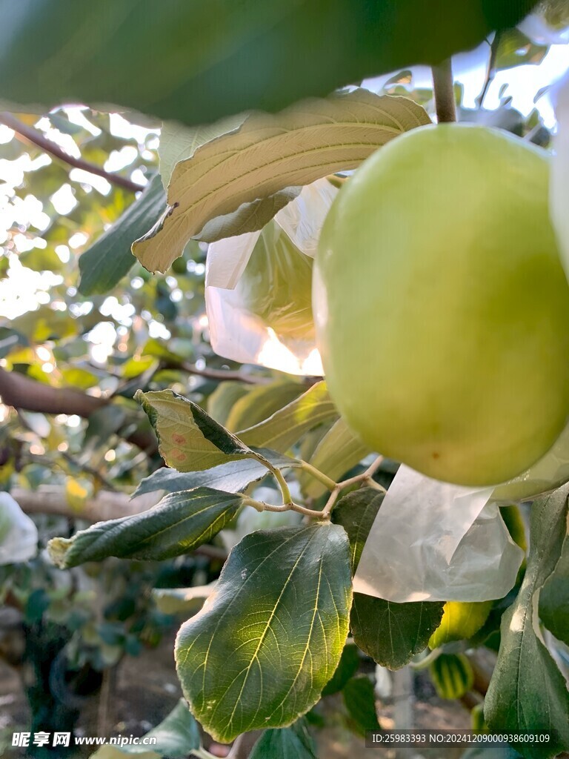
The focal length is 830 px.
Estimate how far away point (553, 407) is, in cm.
23.0
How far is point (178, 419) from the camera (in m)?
0.326
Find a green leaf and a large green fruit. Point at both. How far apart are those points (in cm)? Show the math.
Green leaf: pixel (273, 161), depth ≈ 28.7 cm
Large green fruit: pixel (278, 284), depth ≈ 40.6 cm
Offset across the image ≈ 2.9 cm
Depth offset = 40.6 - 28.7 = 11.9 cm
Total distance = √(offset across the image² + depth offset²) = √(2.9² + 11.9²) = 12.2 cm
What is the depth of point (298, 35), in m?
0.194
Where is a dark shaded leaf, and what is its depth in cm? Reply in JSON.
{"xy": [267, 631], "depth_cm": 30.8}
